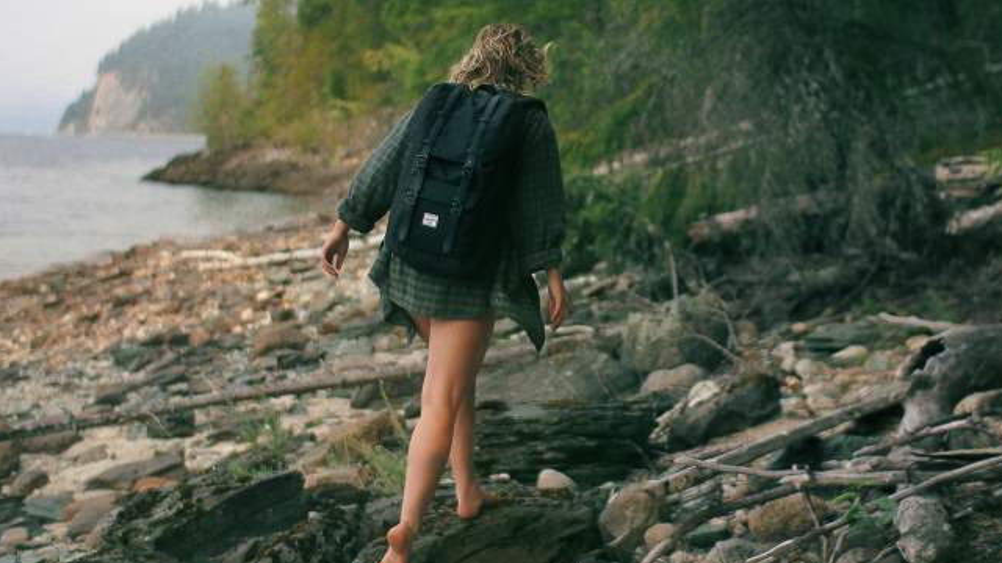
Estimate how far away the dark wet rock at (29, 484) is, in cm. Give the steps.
Edges: (9, 493), (46, 472)
Physical span: about 27.0 cm
Span in pixels = sqrt((46 - 9)^2 + (493 - 472)^2) = 43 px
Focal length: about 1080 px
Distance = focal length * physical span / span in pixels = 1080 * 27.0 / 43 = 678.1 cm
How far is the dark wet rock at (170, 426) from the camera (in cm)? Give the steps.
Edges: (145, 426), (195, 423)
Physical span: about 35.4 cm
Span in pixels = sqrt((195 - 145)^2 + (426 - 423)^2) = 50 px
Distance = focal length * physical span / span in pixels = 1080 * 35.4 / 50 = 764.6 cm
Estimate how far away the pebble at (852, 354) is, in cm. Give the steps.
Edges: (833, 363), (867, 347)
Physical span: about 23.5 cm
Span in pixels = sqrt((867 - 833)^2 + (363 - 347)^2) = 38 px
Distance = focal length * physical span / span in pixels = 1080 * 23.5 / 38 = 667.9 cm
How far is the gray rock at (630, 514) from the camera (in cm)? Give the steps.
Edges: (655, 485), (604, 539)
Physical span: about 28.6 cm
Span in pixels = sqrt((655 - 604)^2 + (539 - 485)^2) = 74 px
Distance = focal length * physical span / span in pixels = 1080 * 28.6 / 74 = 417.4 cm
